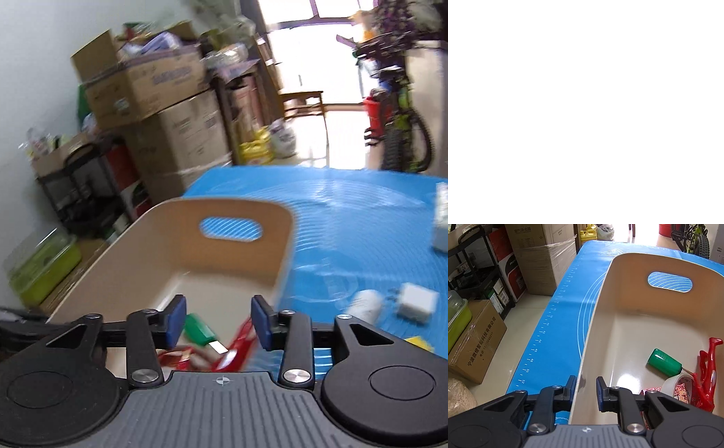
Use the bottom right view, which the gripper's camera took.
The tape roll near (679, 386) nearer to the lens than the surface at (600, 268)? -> yes
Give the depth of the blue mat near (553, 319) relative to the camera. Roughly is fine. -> That's 31 centimetres.
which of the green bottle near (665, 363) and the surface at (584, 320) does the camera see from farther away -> That's the surface at (584, 320).
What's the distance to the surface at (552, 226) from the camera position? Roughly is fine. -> Around 75 centimetres.
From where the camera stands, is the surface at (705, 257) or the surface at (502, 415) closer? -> The surface at (502, 415) is closer to the camera.
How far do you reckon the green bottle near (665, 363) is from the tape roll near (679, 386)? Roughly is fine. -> I get 4 centimetres.
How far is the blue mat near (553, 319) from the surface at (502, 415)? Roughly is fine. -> Estimated: 26 centimetres.
